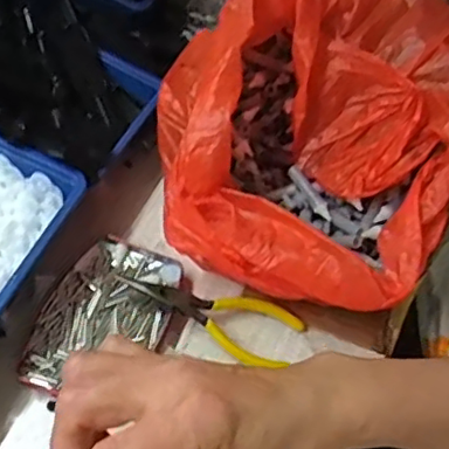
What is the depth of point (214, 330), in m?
0.453
